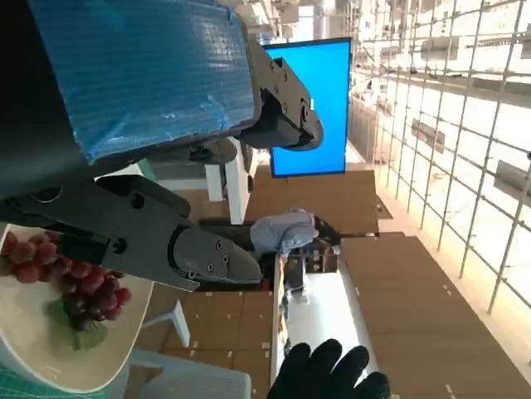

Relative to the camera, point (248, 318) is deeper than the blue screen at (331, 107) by 1.14 meters.
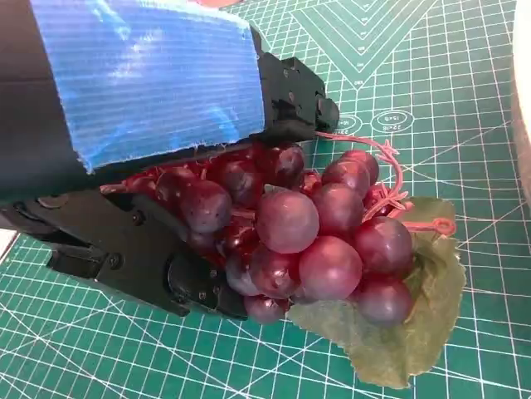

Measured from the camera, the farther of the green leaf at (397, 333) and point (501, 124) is point (501, 124).
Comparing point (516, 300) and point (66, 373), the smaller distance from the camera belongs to point (516, 300).
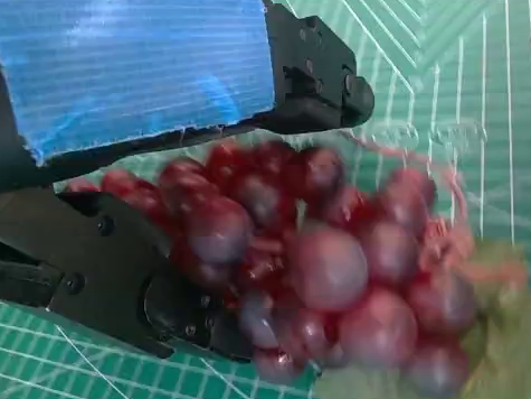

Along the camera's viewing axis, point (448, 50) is 0.22 meters out.
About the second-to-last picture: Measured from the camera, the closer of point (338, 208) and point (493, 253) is point (338, 208).
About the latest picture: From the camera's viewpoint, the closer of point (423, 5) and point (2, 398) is point (2, 398).
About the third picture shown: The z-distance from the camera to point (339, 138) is 0.20 meters.
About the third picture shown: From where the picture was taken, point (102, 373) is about 0.17 meters away.
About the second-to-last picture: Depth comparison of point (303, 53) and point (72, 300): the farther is point (303, 53).
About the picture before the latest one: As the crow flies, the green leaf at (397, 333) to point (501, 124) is 0.12 meters.
